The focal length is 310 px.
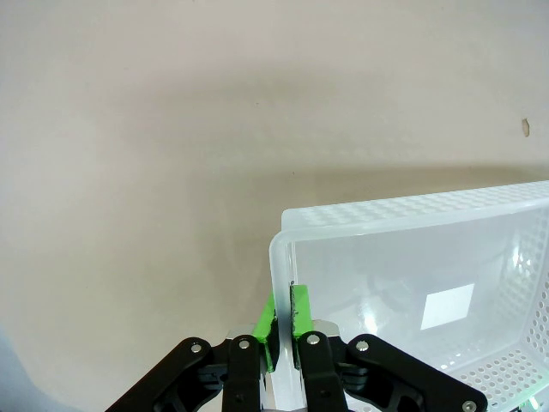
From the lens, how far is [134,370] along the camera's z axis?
275mm

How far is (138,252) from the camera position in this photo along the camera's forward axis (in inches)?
9.16

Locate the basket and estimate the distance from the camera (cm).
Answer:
[413, 215], 13.8 cm

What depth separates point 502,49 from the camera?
0.174m

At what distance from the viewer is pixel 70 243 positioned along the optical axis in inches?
9.21

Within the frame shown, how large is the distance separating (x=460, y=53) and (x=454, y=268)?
16.4cm

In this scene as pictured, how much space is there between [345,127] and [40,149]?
0.248 metres

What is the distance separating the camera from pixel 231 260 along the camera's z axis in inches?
9.08

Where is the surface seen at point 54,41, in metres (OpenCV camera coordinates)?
(-0.182, -0.140, 0.184)

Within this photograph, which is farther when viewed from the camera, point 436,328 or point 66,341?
point 66,341

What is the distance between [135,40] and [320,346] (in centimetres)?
22.2

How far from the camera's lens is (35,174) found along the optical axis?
0.217 meters

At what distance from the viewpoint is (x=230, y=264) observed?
0.232 metres

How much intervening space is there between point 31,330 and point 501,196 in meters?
0.474

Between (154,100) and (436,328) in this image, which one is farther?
(436,328)

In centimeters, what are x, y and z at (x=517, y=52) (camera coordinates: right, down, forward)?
(19.9, -12.8, 17.3)

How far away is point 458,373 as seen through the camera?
237mm

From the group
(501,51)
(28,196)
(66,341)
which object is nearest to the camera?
(501,51)
